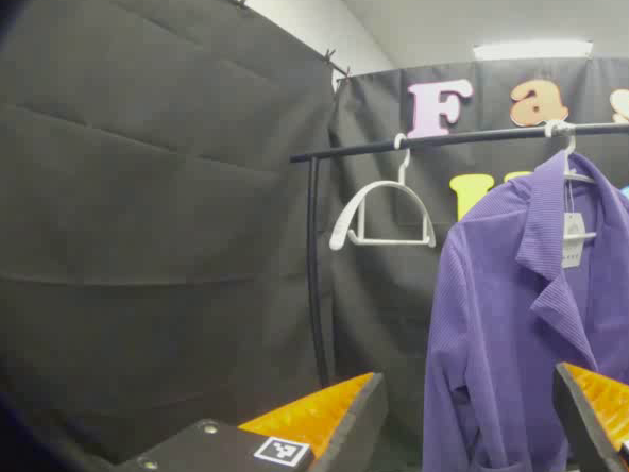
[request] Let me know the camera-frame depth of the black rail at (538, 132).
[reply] 40 centimeters or so.
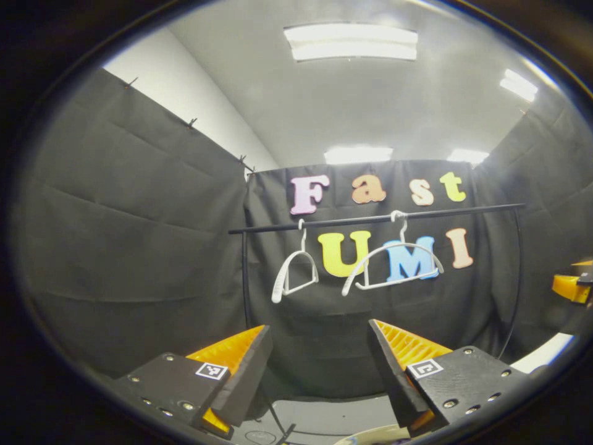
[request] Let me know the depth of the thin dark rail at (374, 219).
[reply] 48 centimeters or so.
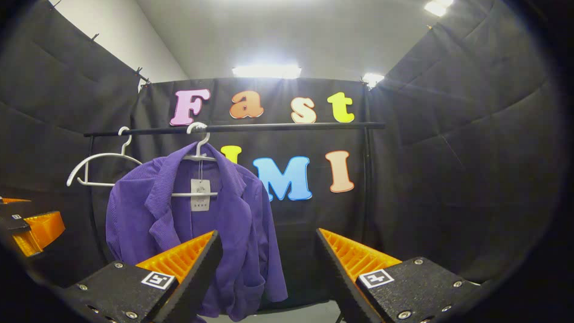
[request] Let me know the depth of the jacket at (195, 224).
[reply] 40 centimeters or so.
